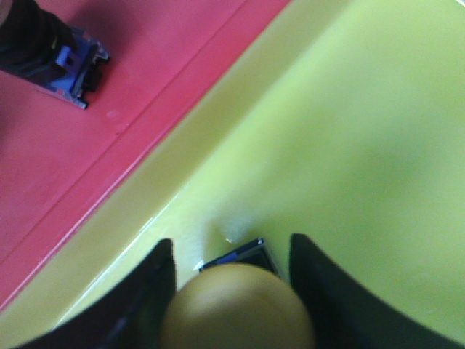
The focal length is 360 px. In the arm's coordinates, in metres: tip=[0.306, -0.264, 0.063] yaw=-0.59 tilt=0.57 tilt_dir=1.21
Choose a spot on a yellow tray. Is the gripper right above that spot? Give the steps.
Yellow tray: at (328, 137)
Where the gripper would land: (239, 264)
Gap right in the image ≈ 0.037 m
Gap up in the image ≈ 0.053 m
Image right, in the arm's axes = (cos(yaw), sin(yaw)) = (cos(-0.59), sin(-0.59)) = (0.831, -0.556)
Image up, in the arm's axes = (-sin(yaw), cos(yaw)) = (0.556, 0.831)
Move = gap right × image right + gap up × image up = 0.037 × (0.831, -0.556) + 0.053 × (0.556, 0.831) = (0.060, 0.023) m
Goal = tip + move = (0.306, -0.264) + (0.060, 0.023) = (0.366, -0.241) m
Length of the move = √(0.060² + 0.023²) = 0.064 m
Lined up (within 0.02 m)? 0.064 ≥ 0.02, so no
